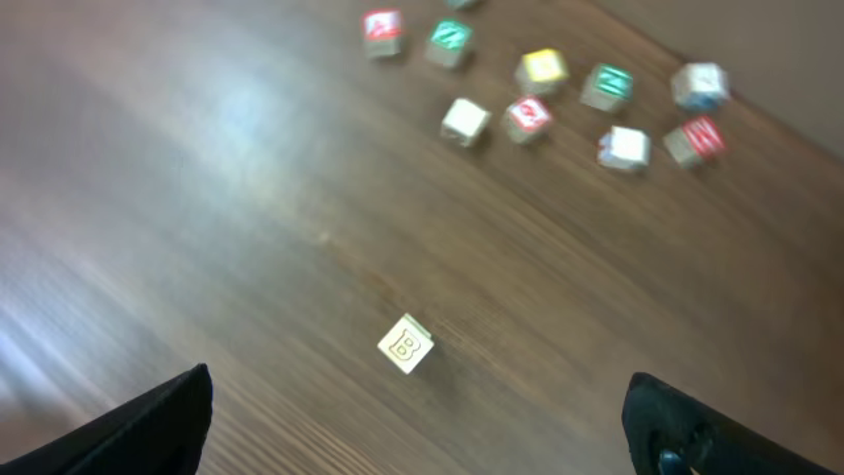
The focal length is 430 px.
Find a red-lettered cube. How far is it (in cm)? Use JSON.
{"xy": [695, 145], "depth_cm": 41.0}
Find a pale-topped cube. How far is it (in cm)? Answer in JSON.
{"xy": [405, 345], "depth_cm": 38.3}
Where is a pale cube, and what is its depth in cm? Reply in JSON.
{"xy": [625, 144], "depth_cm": 40.6}
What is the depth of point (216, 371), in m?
0.39
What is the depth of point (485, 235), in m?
0.42
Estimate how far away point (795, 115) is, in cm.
43.2
